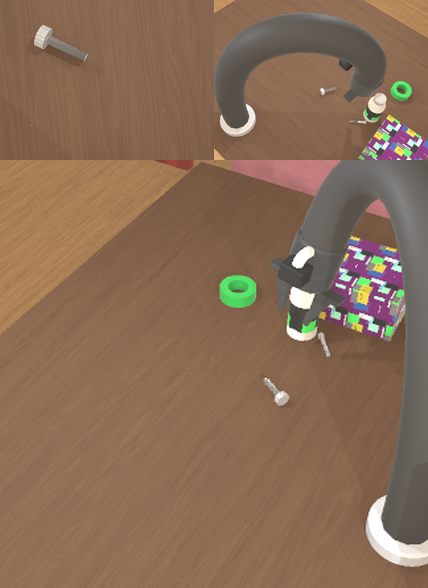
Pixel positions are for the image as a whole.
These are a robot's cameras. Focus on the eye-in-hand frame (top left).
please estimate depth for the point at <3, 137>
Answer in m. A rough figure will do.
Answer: Close to 0.15 metres.
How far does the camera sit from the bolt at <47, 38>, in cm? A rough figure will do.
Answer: Maybe 15 centimetres.
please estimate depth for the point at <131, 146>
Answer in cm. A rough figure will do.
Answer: Depth: 17 centimetres.
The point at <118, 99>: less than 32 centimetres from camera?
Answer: yes
